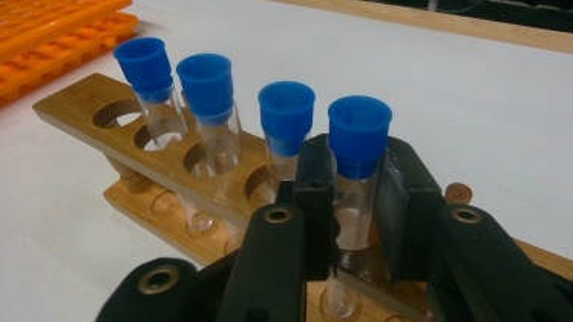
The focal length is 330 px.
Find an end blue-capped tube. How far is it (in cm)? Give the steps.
Position in the image: (140, 54)
Edge pixels: (133, 38), (164, 100)
Size in the image = sqrt((164 - 133)^2 + (100 - 38)^2) = 69 px
Actual size: about 2.4 cm
Depth = focal length * actual size / size in the image = 330 * 2.4 / 69 = 11.5 cm
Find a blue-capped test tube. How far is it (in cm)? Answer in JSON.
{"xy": [359, 114], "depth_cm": 7.5}
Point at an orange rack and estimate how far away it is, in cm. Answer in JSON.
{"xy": [62, 25], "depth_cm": 32.5}
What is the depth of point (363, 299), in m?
0.157
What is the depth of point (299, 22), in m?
0.410
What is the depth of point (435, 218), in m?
0.072
